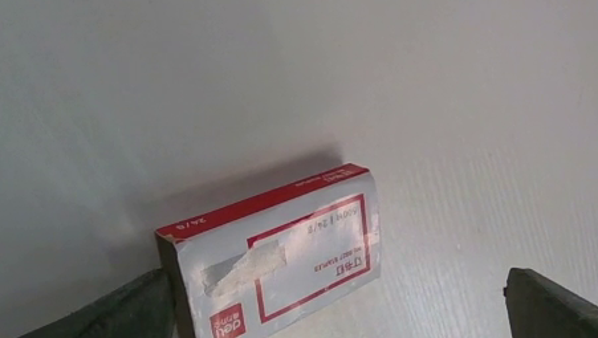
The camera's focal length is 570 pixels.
(1) Depth reading at point [419, 316], in cm? Digits only.
Solution: 22.4
(2) hey which is further back, point [580, 61] or point [455, 62]
Solution: point [580, 61]
(3) Depth to point [295, 277], please. (in cm) Digits only.
Solution: 16.5
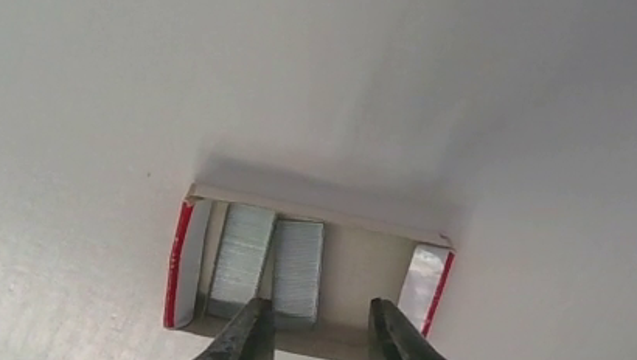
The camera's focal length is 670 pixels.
(4) Depth reading at point [622, 320], in cm? Digits only.
Solution: 18.2
(5) Depth to point [513, 58], please. (in cm) Digits only.
Solution: 16.1
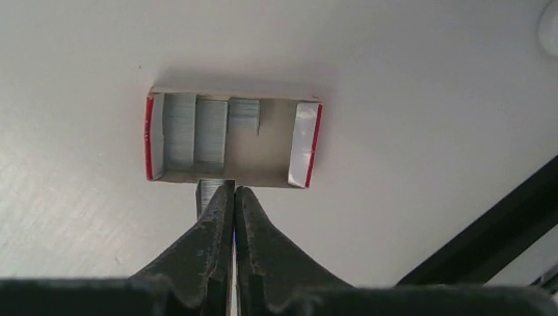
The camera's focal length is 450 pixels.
(6) Depth reading at point [287, 36], in cm? Digits only.
Solution: 17.3
(7) Depth to point [201, 90], please. (in cm) Digits only.
Solution: 17.5
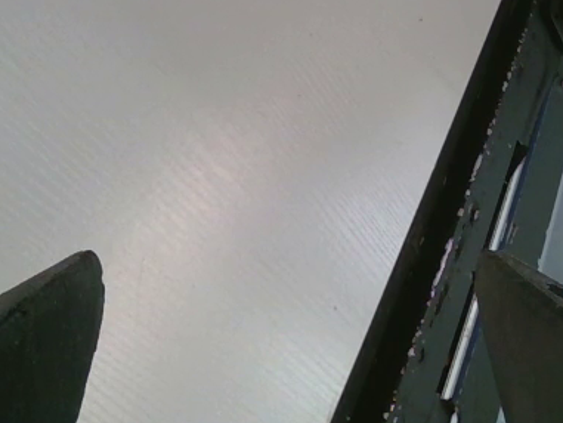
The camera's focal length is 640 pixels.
(8) Depth reading at point [439, 156], in cm? Digits only.
Solution: 44.7
(9) Depth to point [480, 345], please. (in cm) Digits only.
Solution: 45.1
